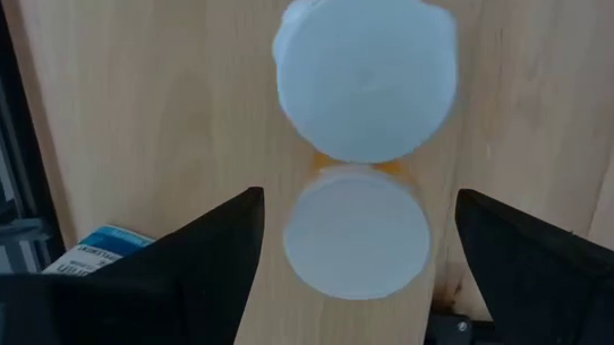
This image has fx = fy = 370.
Question: Estimate the left/right move needed to align the gripper with the white cap at (356, 232).
Answer: left by 0.4 cm

